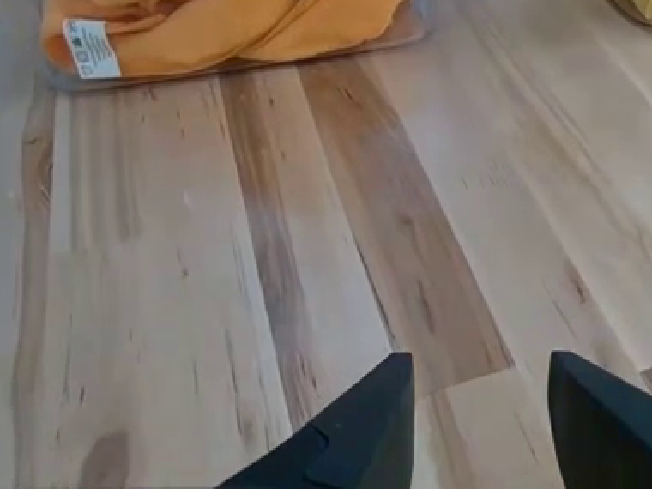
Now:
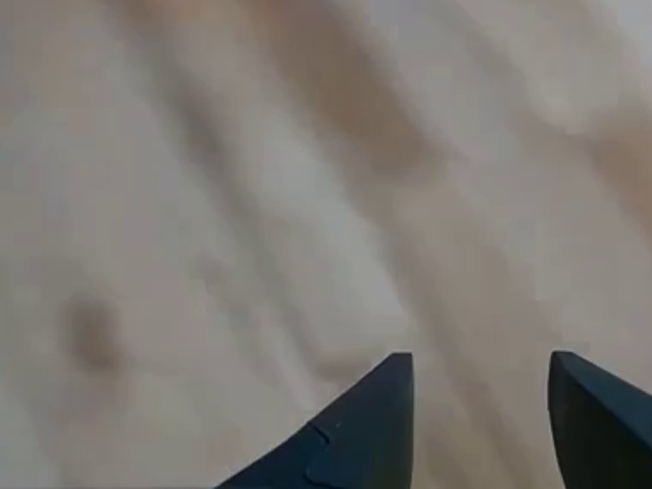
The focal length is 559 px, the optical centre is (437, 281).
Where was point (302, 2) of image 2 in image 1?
[398, 190]
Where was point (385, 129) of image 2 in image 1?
[452, 313]
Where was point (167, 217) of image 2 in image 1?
[223, 352]
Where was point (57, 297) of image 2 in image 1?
[88, 408]
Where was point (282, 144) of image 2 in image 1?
[351, 307]
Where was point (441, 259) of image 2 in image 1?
[489, 452]
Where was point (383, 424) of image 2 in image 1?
on the gripper
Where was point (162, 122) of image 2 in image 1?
[245, 265]
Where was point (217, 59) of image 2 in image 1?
[310, 221]
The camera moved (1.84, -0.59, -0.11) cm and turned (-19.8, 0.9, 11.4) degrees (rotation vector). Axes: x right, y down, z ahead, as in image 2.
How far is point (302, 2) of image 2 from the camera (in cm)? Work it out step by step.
Match in image 1: (398, 190)
Lens distortion: small
Without the rotation = (398, 190) rotated by (19.8, -0.9, -11.4) degrees = (343, -16)
Disparity in x = 343 − 302 = 41 px
Pixels from centre = 343 − 437 = -94 px
Depth = (focal length × move right − pixels from centre × move ahead) / disparity = (559 × 1.84 − (-94) × (-0.11)) / 41 = (1028.56 − 10.34) / 41 = 1018.22 / 41 = 24.8 cm
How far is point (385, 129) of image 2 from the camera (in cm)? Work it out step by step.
Match in image 1: (452, 313)
Lens distortion: small
Without the rotation = (452, 313) rotated by (19.8, -0.9, -11.4) degrees = (430, 114)
Disparity in x = 430 − 385 = 45 px
Pixels from centre = 430 − 437 = -7 px
Depth = (focal length × move right − pixels from centre × move ahead) / disparity = (559 × 1.84 − (-7) × (-0.11)) / 45 = (1028.56 − 0.77) / 45 = 1027.79 / 45 = 22.8 cm
